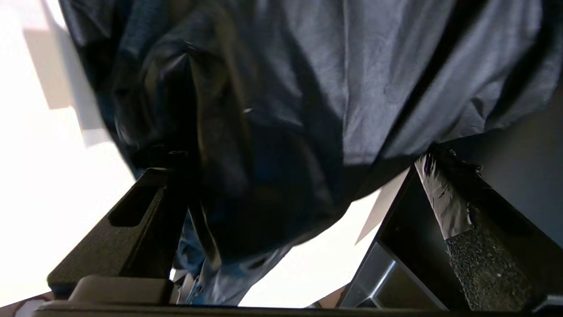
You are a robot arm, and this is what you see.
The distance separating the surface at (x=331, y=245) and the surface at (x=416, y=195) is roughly 16.3 centimetres.
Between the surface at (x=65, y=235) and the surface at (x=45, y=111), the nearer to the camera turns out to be the surface at (x=45, y=111).
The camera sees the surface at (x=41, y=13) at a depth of 18.3 centimetres.
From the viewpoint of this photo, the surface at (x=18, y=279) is 22.9 centimetres away.
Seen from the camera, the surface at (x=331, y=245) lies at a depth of 33.3 centimetres.
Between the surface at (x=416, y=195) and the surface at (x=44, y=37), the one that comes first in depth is the surface at (x=44, y=37).
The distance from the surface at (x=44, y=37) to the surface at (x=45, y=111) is 5.5 centimetres.
